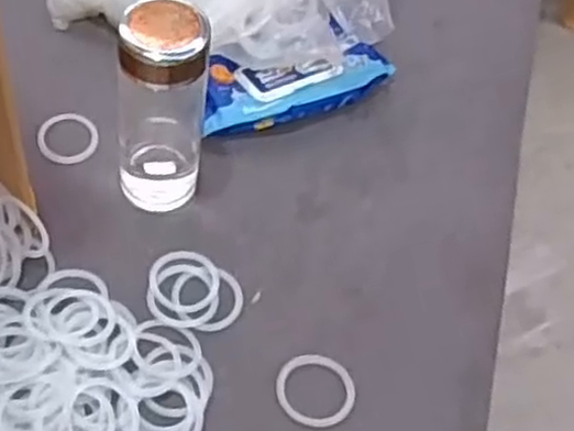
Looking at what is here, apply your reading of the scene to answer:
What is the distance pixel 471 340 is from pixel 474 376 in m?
0.030

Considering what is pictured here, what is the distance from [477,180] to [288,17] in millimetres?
239

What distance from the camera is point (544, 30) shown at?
2123 millimetres

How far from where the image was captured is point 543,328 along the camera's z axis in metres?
1.520

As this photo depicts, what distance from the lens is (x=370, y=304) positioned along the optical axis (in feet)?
2.303

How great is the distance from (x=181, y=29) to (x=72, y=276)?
232 millimetres

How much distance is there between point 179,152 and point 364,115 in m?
0.217

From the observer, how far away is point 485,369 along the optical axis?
70.0 centimetres

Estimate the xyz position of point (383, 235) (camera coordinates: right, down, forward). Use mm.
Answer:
(80, 16, 739)

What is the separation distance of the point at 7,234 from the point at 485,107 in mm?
467

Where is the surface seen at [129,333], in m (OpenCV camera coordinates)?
(-0.126, 0.093, 0.647)

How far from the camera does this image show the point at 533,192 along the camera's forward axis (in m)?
1.689

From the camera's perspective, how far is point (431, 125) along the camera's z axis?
0.822 metres

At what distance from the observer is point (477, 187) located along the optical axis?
0.778 meters

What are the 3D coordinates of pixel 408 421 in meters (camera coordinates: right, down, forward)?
(0.088, 0.155, 0.659)

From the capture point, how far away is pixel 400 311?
70.3 cm

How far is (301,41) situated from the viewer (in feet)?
2.638
